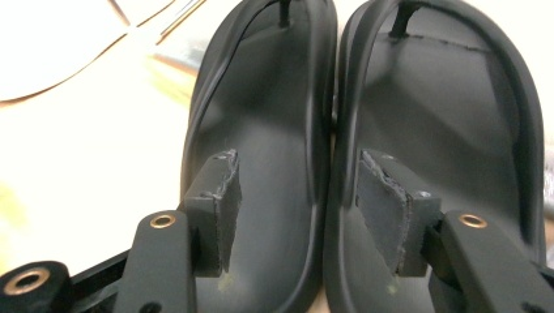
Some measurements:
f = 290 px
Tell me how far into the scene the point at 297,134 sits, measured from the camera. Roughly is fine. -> approx. 18cm
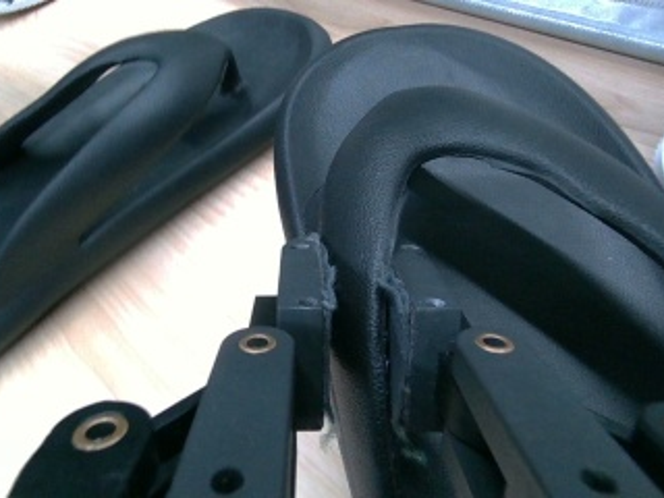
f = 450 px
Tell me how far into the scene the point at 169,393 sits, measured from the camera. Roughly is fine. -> approx. 19cm
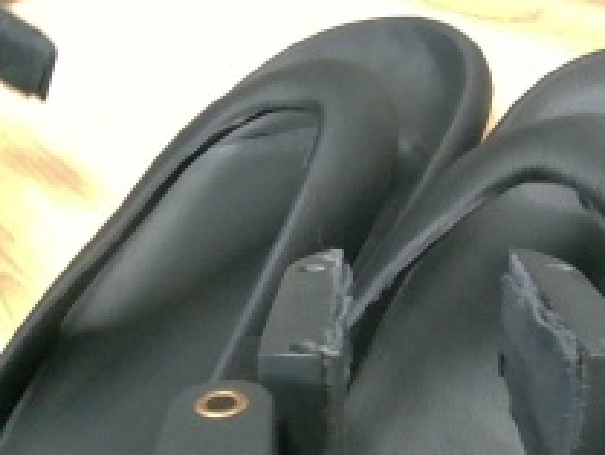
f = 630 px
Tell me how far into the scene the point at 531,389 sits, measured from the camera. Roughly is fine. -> approx. 8cm
